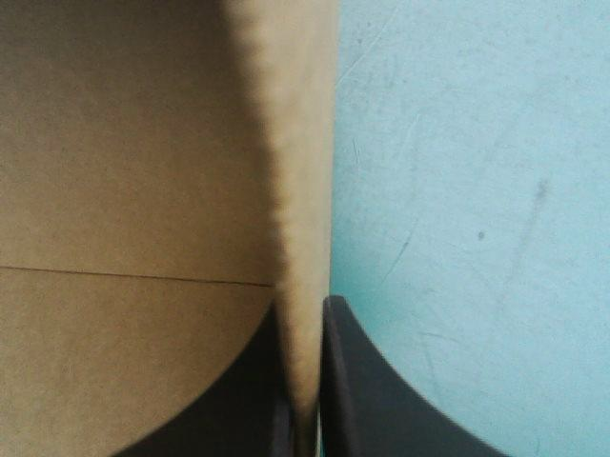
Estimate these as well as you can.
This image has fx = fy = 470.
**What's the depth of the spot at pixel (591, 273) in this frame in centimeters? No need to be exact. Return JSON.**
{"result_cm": 23}

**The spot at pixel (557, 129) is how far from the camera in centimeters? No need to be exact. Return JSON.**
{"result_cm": 24}

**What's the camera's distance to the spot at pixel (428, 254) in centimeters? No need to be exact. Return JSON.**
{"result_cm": 24}

